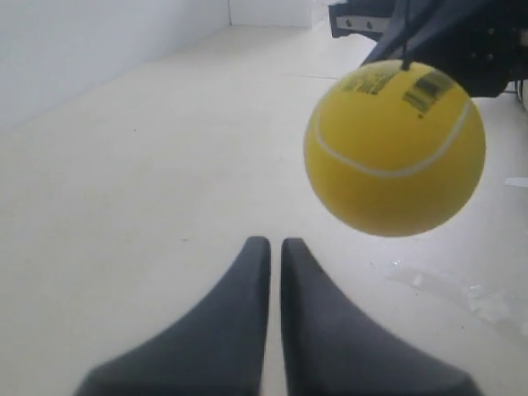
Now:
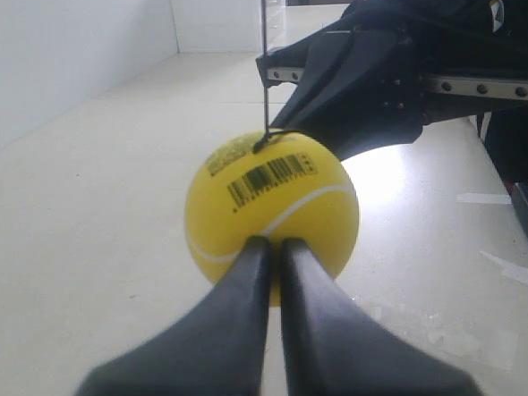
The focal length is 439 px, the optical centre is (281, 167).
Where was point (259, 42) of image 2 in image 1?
[311, 19]
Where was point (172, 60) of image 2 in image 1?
[224, 31]
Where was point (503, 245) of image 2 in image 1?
out of view
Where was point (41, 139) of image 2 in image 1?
[101, 97]
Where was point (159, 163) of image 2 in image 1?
[211, 126]
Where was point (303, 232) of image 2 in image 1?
moved
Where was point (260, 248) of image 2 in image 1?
on the gripper
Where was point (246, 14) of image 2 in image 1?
out of view
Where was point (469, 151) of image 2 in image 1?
[522, 137]
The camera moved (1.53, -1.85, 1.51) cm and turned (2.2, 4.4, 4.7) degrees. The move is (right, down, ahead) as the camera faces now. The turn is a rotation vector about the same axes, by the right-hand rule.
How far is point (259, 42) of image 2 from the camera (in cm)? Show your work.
Same point in image 1: (311, 19)
Lens distortion: small
Corrected for the turn = (311, 19) rotated by (-2.2, -4.4, -4.7) degrees = (266, 37)
Shift in x = 266 - 259 = 7 px, too small to triangulate
Estimated depth ≈ 116.2 cm
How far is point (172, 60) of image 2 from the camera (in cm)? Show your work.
Same point in image 1: (224, 31)
Lens distortion: small
Corrected for the turn = (224, 31) rotated by (-2.2, -4.4, -4.7) degrees = (180, 54)
Shift in x = 180 - 172 = 8 px, too small to triangulate
Estimated depth ≈ 112.1 cm
